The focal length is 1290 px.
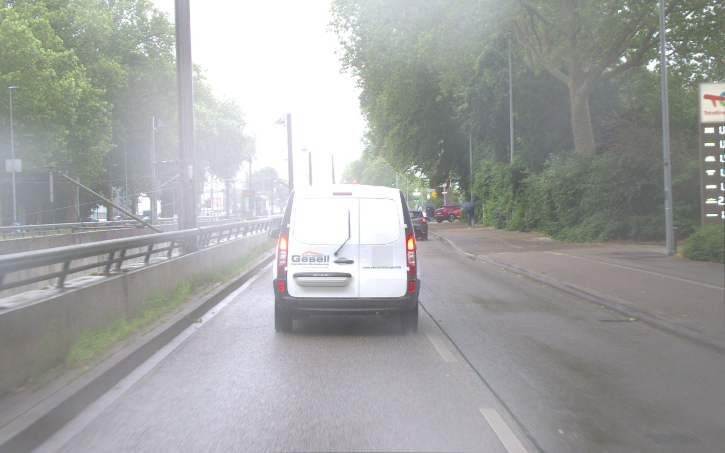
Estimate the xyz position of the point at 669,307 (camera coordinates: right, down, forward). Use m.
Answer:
(4.41, 1.20, 18.45)

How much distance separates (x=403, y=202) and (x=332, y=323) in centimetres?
158

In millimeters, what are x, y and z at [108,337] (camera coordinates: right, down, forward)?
(-2493, 1141, 12817)

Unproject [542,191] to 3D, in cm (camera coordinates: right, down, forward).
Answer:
(757, -127, 5365)

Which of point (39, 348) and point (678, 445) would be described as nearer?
point (678, 445)

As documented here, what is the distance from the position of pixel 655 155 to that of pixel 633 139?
227 cm

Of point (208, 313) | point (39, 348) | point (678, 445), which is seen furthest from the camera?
point (208, 313)

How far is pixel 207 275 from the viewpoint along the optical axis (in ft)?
69.7

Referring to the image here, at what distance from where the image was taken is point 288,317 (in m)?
14.6

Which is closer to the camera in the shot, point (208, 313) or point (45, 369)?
point (45, 369)

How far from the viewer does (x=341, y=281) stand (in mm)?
14572

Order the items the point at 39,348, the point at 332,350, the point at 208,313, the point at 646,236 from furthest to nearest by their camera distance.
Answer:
the point at 646,236 → the point at 208,313 → the point at 332,350 → the point at 39,348

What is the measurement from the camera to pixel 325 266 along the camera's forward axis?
1462cm

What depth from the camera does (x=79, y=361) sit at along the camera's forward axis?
36.3 ft

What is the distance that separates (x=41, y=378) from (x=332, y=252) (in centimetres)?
508

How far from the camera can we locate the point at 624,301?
19.6 m

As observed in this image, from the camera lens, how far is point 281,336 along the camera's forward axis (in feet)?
48.0

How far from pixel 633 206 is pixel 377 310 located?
3051cm

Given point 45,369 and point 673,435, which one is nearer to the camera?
point 673,435

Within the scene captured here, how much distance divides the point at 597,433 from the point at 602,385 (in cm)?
253

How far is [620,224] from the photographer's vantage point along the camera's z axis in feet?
145

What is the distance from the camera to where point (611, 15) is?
48073 millimetres

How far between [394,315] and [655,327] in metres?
4.24
